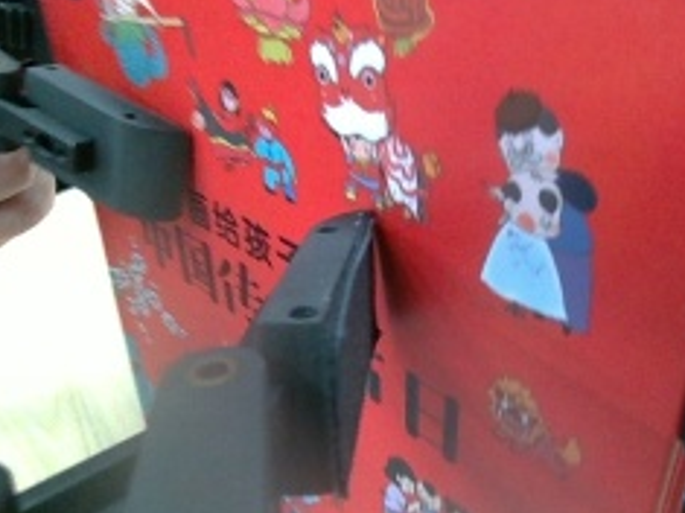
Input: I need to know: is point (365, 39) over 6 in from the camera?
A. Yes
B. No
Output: B
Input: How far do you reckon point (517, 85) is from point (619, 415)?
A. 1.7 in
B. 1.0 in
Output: A
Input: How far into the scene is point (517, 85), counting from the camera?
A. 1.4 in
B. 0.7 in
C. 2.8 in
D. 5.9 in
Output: C
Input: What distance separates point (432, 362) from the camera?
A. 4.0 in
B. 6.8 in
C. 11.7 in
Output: A
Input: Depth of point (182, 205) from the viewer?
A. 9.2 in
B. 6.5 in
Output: B
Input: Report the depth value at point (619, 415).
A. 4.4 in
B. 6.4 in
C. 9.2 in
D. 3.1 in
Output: D
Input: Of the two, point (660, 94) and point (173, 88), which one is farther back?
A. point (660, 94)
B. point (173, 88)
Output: B
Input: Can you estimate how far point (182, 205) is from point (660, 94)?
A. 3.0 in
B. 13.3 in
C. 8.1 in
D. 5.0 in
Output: D
